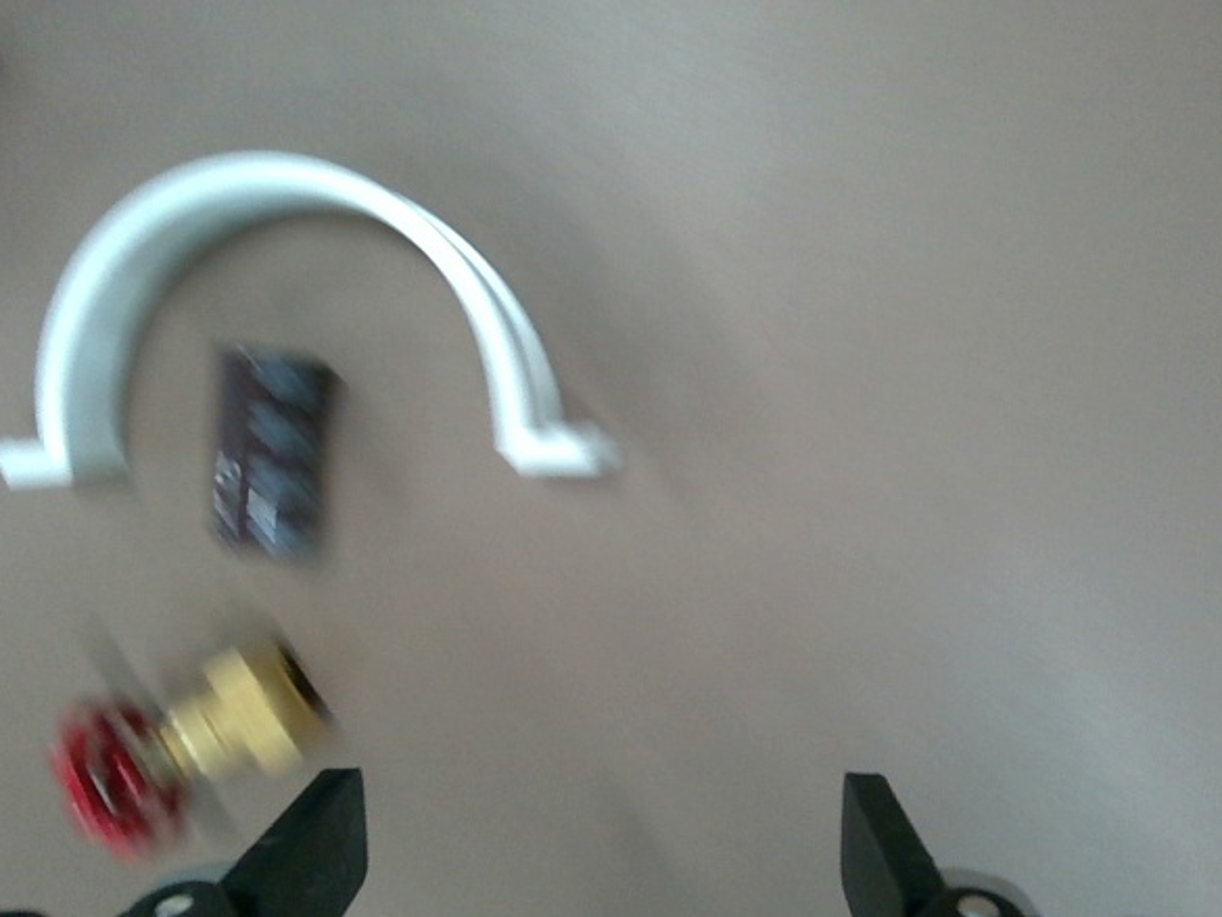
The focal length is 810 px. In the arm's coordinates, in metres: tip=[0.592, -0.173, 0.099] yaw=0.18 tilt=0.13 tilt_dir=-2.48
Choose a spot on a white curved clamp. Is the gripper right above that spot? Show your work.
White curved clamp: at (149, 239)
Going straight down, the gripper lands at: (659, 654)
Error right in the image ≈ -0.153 m
Error up in the image ≈ 0.135 m
Image right, in the arm's axes = (cos(yaw), sin(yaw)) = (cos(0.18), sin(0.18)) = (0.984, 0.179)
Image up, in the arm's axes = (-sin(yaw), cos(yaw)) = (-0.179, 0.984)
Move = error right × image right + error up × image up = -0.153 × (0.984, 0.179) + 0.135 × (-0.179, 0.984) = (-0.175, 0.105) m
Target = tip + move = (0.592, -0.173) + (-0.175, 0.105) = (0.417, -0.068) m
Distance to move = √((-0.175)² + 0.105²) = 0.204 m
Lined up (within 0.02 m)? 0.204 ≥ 0.02, so no
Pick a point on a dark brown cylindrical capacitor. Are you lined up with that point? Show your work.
Dark brown cylindrical capacitor: at (278, 395)
Going straight down, the gripper lands at: (659, 654)
Error right in the image ≈ -0.112 m
Error up in the image ≈ 0.087 m
Image right, in the arm's axes = (cos(yaw), sin(yaw)) = (cos(0.18), sin(0.18)) = (0.984, 0.179)
Image up, in the arm's axes = (-sin(yaw), cos(yaw)) = (-0.179, 0.984)
Move = error right × image right + error up × image up = -0.112 × (0.984, 0.179) + 0.087 × (-0.179, 0.984) = (-0.126, 0.066) m
Target = tip + move = (0.592, -0.173) + (-0.126, 0.066) = (0.466, -0.107) m
Distance to move = √((-0.126)² + 0.066²) = 0.142 m
Lined up (within 0.02 m)? 0.142 ≥ 0.02, so no
